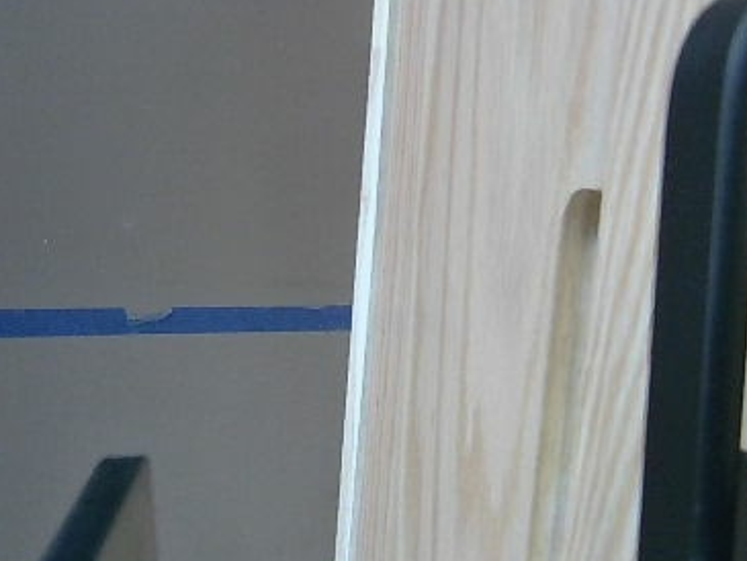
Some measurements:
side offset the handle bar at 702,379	3 centimetres right.
